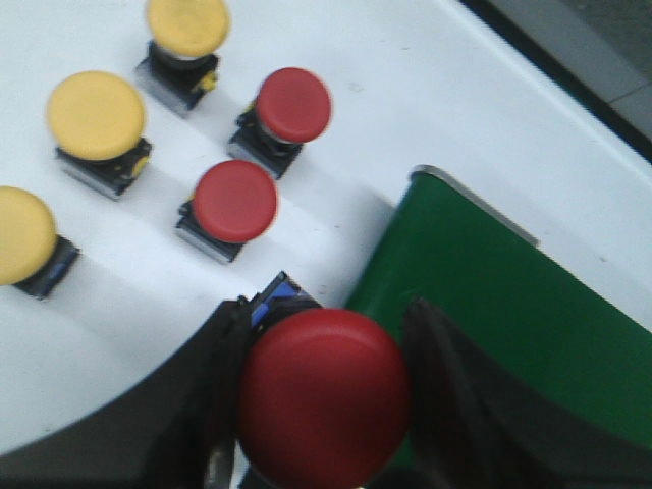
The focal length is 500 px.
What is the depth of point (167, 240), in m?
0.282
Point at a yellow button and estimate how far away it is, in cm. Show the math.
Pixel: (96, 111)
Edges: (95, 71), (95, 160)
Size in the image = 160 − 71 = 89 px
Physical size ≈ 3.8 cm
Distance = focal length × physical size ÷ size in the image = 500 × 3.8 ÷ 89 = 21.3 cm
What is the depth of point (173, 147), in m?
0.293
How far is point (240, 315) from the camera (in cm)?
11.5
